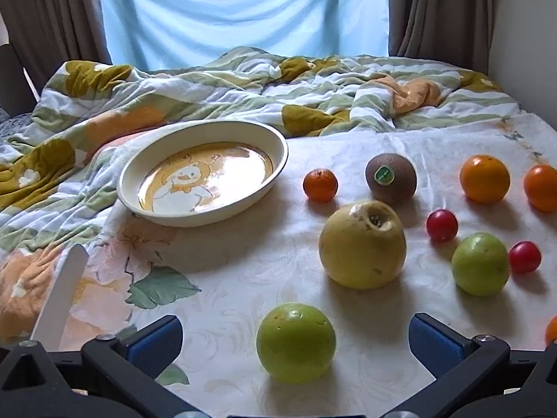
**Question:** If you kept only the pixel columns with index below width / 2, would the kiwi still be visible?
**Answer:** no

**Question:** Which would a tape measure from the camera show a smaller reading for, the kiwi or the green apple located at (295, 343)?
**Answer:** the green apple

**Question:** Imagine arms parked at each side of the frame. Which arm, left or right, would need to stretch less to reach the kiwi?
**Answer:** right

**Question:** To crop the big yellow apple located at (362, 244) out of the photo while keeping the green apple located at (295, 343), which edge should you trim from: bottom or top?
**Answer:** top

